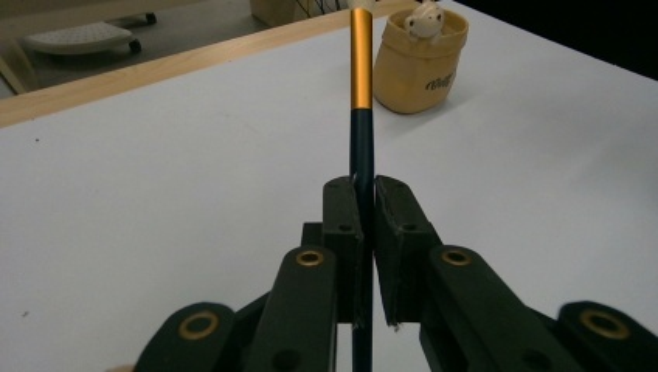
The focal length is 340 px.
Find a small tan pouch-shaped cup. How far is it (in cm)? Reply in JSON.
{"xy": [419, 61], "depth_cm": 29.6}
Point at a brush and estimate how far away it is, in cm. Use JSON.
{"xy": [360, 70], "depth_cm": 9.6}
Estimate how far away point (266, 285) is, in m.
0.212
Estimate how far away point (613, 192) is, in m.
0.273
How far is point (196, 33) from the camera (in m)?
1.752
